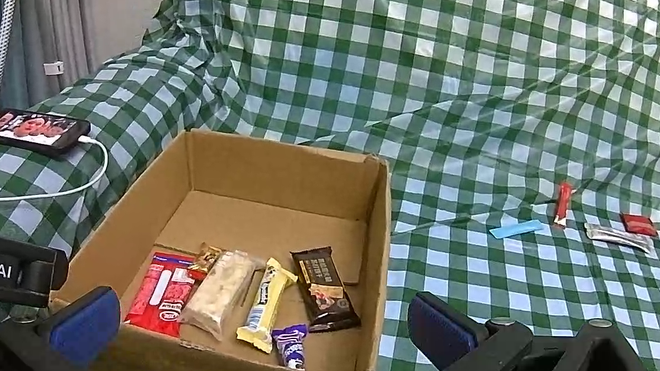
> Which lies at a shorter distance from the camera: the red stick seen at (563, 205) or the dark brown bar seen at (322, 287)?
That would be the dark brown bar.
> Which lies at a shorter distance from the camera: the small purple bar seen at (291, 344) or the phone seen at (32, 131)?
That would be the small purple bar.
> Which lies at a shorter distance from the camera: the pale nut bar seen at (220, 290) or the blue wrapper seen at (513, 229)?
That would be the pale nut bar.
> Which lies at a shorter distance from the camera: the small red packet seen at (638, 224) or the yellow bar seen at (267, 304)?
That would be the yellow bar.
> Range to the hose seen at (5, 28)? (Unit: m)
The camera is 0.751 metres from the hose seen at (5, 28).
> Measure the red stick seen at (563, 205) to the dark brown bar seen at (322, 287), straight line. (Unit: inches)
~18.8 inches
